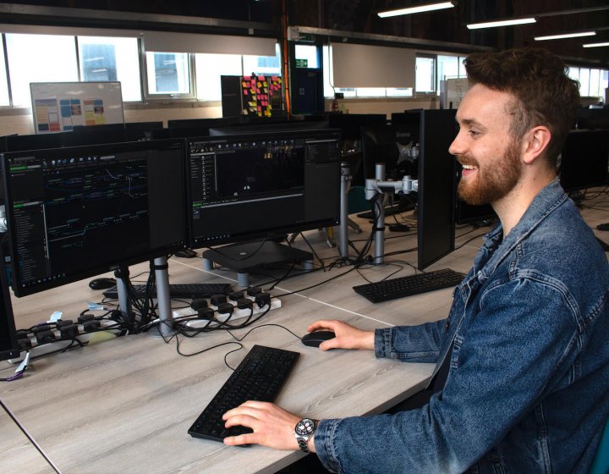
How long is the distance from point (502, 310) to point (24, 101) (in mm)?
6720

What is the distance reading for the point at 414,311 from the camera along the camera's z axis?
1821 mm

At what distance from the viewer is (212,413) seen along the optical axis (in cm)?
121

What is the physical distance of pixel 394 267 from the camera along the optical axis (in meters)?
2.34

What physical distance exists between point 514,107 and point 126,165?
1005 millimetres

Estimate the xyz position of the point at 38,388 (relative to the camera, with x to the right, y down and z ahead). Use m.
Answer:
(-0.63, 0.36, 1.38)

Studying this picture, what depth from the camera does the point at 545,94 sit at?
1.11 meters

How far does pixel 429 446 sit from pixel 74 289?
1551 millimetres

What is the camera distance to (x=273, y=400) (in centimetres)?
128

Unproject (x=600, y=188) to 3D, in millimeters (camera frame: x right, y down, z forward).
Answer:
(2218, -365, 4332)

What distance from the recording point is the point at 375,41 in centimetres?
995

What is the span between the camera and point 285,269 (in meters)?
2.30

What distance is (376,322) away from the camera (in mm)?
1738

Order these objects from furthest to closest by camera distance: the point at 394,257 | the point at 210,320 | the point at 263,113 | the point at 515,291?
the point at 263,113 → the point at 394,257 → the point at 210,320 → the point at 515,291

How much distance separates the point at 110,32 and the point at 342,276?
587 centimetres

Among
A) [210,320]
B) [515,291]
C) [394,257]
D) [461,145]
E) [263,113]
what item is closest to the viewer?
[515,291]

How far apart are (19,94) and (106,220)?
5.79 metres

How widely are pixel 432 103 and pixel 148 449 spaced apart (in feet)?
36.8

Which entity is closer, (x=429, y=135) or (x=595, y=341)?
(x=595, y=341)

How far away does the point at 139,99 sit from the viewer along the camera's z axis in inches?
291

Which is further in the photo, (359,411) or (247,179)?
(247,179)

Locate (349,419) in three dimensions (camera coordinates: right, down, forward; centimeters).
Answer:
(9, 35, 110)

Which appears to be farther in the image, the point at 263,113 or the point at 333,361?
the point at 263,113
